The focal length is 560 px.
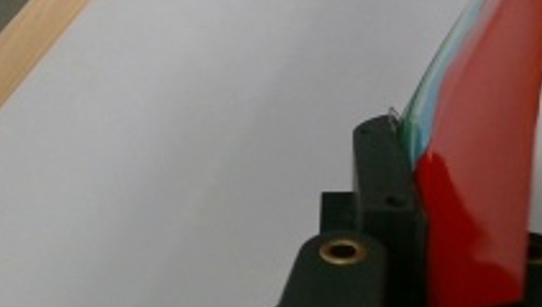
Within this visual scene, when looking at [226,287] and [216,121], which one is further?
[216,121]

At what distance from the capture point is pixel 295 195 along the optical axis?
0.32 meters

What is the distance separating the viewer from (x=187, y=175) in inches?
13.88

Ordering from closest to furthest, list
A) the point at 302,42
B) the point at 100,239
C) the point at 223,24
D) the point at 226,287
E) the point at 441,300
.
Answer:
the point at 441,300, the point at 226,287, the point at 100,239, the point at 302,42, the point at 223,24

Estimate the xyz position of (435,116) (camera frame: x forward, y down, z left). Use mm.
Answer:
(86, -6, -26)

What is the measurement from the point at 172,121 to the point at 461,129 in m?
0.31

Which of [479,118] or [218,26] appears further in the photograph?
[218,26]

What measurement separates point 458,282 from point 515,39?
0.114 ft

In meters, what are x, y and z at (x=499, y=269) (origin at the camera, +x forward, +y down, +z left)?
(0.067, 0.015, -0.029)

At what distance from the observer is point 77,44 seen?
439 mm

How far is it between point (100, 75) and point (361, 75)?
19.1 cm

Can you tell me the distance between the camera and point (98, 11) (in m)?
0.45

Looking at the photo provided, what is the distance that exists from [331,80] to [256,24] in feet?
0.26

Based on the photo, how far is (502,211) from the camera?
6.9cm

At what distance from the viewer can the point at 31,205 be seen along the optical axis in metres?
0.38

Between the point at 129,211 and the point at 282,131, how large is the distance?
0.344 ft

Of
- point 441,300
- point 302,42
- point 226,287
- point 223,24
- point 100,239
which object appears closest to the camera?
point 441,300

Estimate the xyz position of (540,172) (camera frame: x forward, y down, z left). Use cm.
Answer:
(28.3, 1.1, -14.5)

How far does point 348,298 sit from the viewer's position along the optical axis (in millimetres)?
66

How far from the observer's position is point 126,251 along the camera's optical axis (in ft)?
1.11

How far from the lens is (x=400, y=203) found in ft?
0.27

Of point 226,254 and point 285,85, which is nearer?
point 226,254

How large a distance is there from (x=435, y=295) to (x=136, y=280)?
275 millimetres
